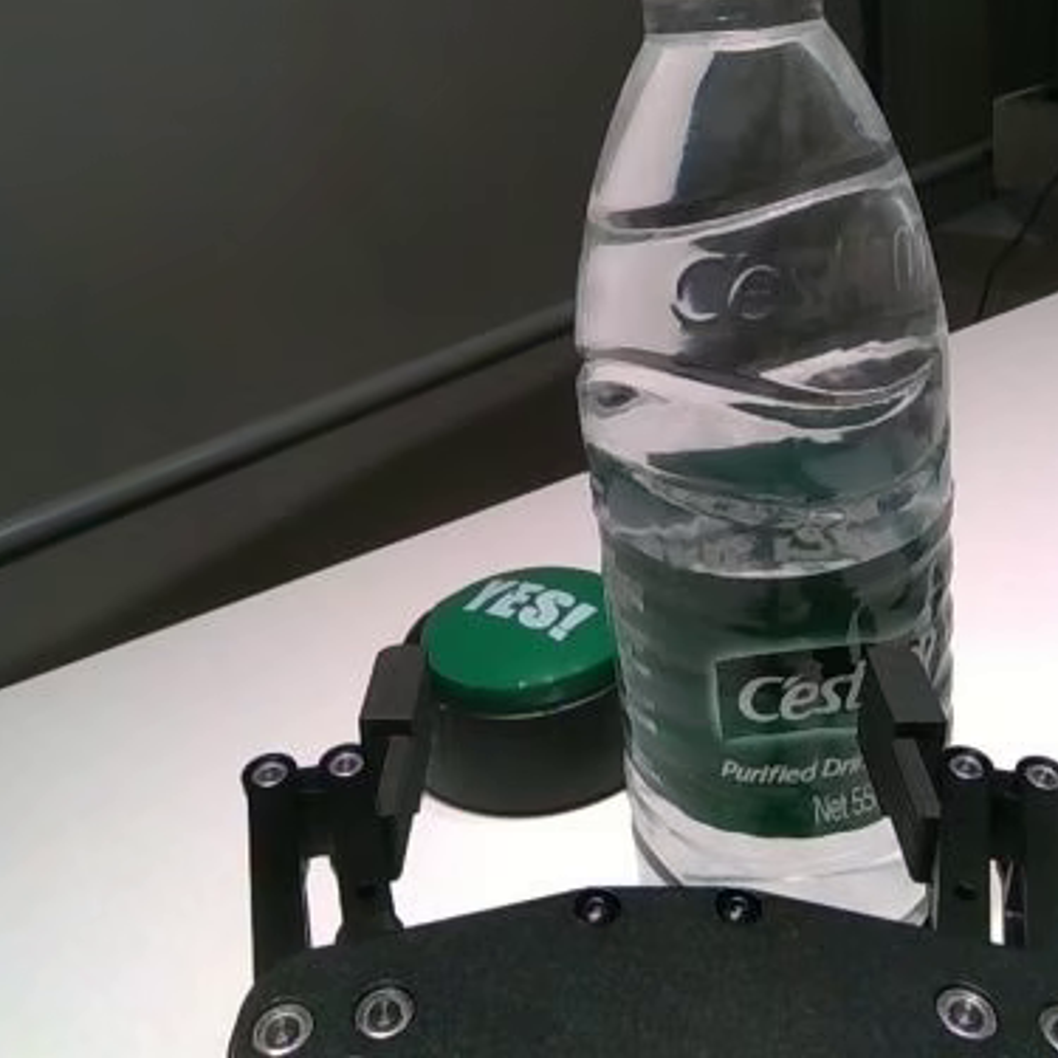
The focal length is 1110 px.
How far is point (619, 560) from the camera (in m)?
0.19
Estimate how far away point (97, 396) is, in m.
0.83
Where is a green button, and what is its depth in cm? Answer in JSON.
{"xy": [520, 641], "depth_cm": 31.3}
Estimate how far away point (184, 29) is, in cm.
80.7
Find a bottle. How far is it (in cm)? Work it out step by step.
Position in the image: (763, 407)
Opposite edges: (579, 384), (942, 371)
Size in the image = sqrt((942 - 579)^2 + (384 - 371)^2) = 363 px
Real size: about 5.9 cm
Distance from the camera = focal length * real size / size in the image = 1110 * 5.9 / 363 = 18.0 cm
